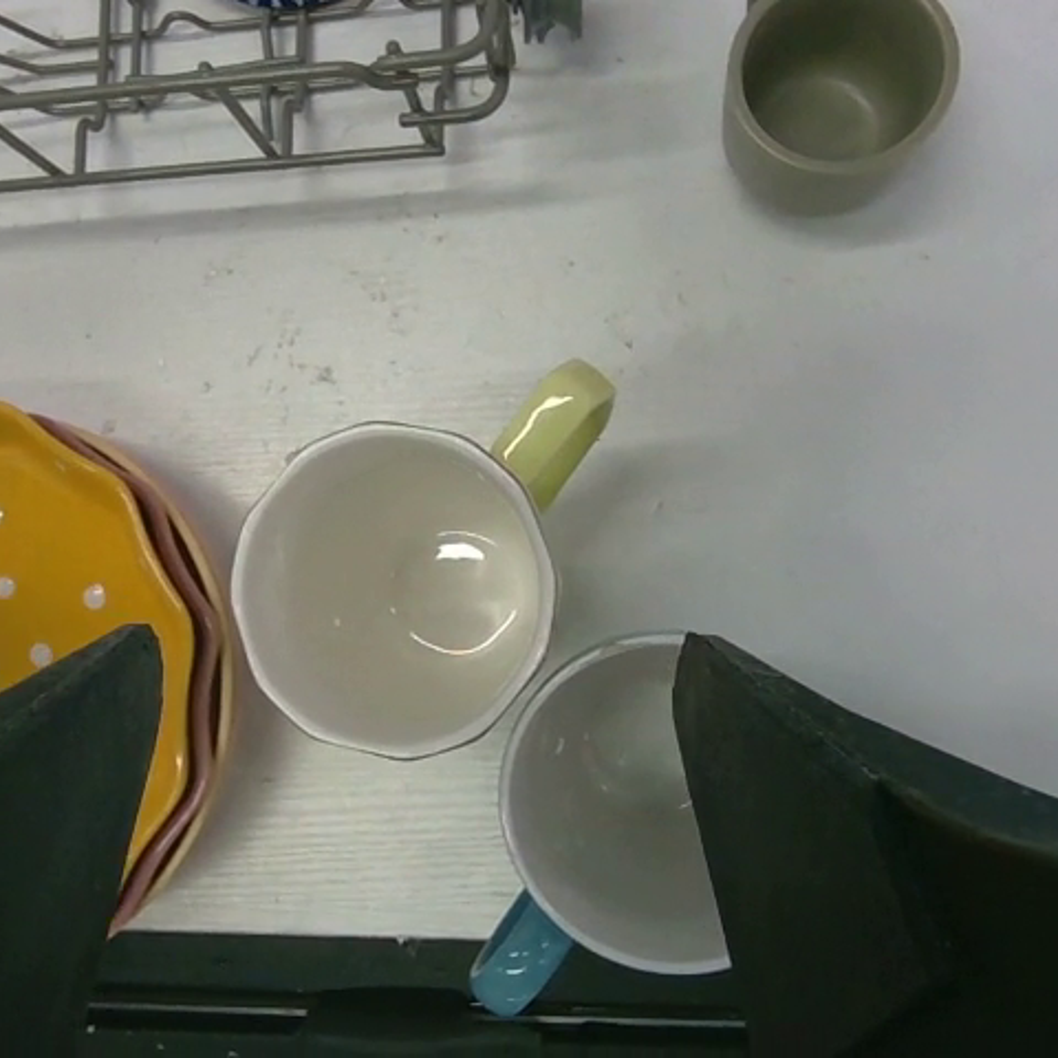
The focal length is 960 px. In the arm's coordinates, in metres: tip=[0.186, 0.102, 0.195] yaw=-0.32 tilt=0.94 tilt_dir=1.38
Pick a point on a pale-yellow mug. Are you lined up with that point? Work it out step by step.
Pale-yellow mug: pixel (395, 583)
Where the gripper would land if it went straight down: (523, 608)
Error right in the image ≈ -0.027 m
Error up in the image ≈ 0.010 m
Image right, in the arm's axes = (cos(yaw), sin(yaw)) = (cos(-0.32), sin(-0.32)) = (0.949, -0.315)
Image up, in the arm's axes = (-sin(yaw), cos(yaw)) = (0.315, 0.949)
Move = error right × image right + error up × image up = -0.027 × (0.949, -0.315) + 0.010 × (0.315, 0.949) = (-0.022, 0.018) m
Goal = tip + move = (0.186, 0.102) + (-0.022, 0.018) = (0.164, 0.120) m
Distance to move = √((-0.022)² + 0.018²) = 0.028 m
Lined up (within 0.02 m)? 0.028 ≥ 0.02, so no
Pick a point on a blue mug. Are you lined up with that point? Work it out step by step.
Blue mug: pixel (611, 805)
Where the gripper would land if it went straight down: (523, 608)
Error right in the image ≈ 0.030 m
Error up in the image ≈ -0.048 m
Image right, in the arm's axes = (cos(yaw), sin(yaw)) = (cos(-0.32), sin(-0.32)) = (0.949, -0.315)
Image up, in the arm's axes = (-sin(yaw), cos(yaw)) = (0.315, 0.949)
Move = error right × image right + error up × image up = 0.030 × (0.949, -0.315) + (-0.048) × (0.315, 0.949) = (0.013, -0.055) m
Goal = tip + move = (0.186, 0.102) + (0.013, -0.055) = (0.199, 0.047) m
Distance to move = √(0.013² + (-0.055)²) = 0.057 m
Lined up (within 0.02 m)? 0.057 ≥ 0.02, so no
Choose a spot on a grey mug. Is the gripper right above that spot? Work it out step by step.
Grey mug: pixel (840, 91)
Where the gripper would land if it went straight down: (523, 608)
Error right in the image ≈ 0.111 m
Error up in the image ≈ 0.177 m
Image right, in the arm's axes = (cos(yaw), sin(yaw)) = (cos(-0.32), sin(-0.32)) = (0.949, -0.315)
Image up, in the arm's axes = (-sin(yaw), cos(yaw)) = (0.315, 0.949)
Move = error right × image right + error up × image up = 0.111 × (0.949, -0.315) + 0.177 × (0.315, 0.949) = (0.161, 0.133) m
Goal = tip + move = (0.186, 0.102) + (0.161, 0.133) = (0.347, 0.235) m
Distance to move = √(0.161² + 0.133²) = 0.209 m
Lined up (within 0.02 m)? 0.209 ≥ 0.02, so no
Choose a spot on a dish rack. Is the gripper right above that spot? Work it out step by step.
Dish rack: pixel (14, 100)
Where the gripper would land if it went straight down: (523, 608)
Error right in the image ≈ -0.186 m
Error up in the image ≈ 0.190 m
Image right, in the arm's axes = (cos(yaw), sin(yaw)) = (cos(-0.32), sin(-0.32)) = (0.949, -0.315)
Image up, in the arm's axes = (-sin(yaw), cos(yaw)) = (0.315, 0.949)
Move = error right × image right + error up × image up = -0.186 × (0.949, -0.315) + 0.190 × (0.315, 0.949) = (-0.117, 0.239) m
Goal = tip + move = (0.186, 0.102) + (-0.117, 0.239) = (0.069, 0.341) m
Distance to move = √((-0.117)² + 0.239²) = 0.266 m
Lined up (within 0.02 m)? 0.266 ≥ 0.02, so no
